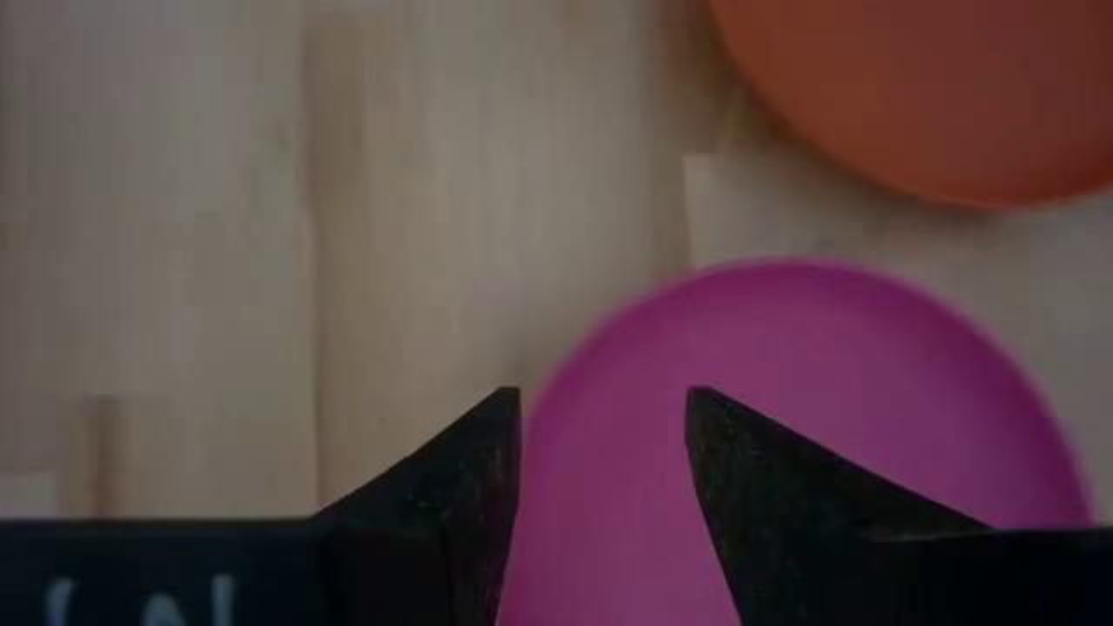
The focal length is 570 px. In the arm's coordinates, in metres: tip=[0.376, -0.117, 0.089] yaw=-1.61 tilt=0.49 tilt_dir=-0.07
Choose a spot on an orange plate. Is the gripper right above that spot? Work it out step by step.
Orange plate: at (948, 93)
Spot straight below the gripper: (585, 408)
Gap right in the image ≈ 0.139 m
Gap up in the image ≈ 0.118 m
Image right, in the arm's axes = (cos(yaw), sin(yaw)) = (cos(-1.61), sin(-1.61)) = (-0.039, -0.999)
Image up, in the arm's axes = (-sin(yaw), cos(yaw)) = (0.999, -0.039)
Move = gap right × image right + gap up × image up = 0.139 × (-0.039, -0.999) + 0.118 × (0.999, -0.039) = (0.112, -0.143) m
Target = tip + move = (0.376, -0.117) + (0.112, -0.143) = (0.488, -0.260) m
Distance to move = √(0.112² + (-0.143)²) = 0.182 m
Lined up (within 0.02 m)? 0.182 ≥ 0.02, so no
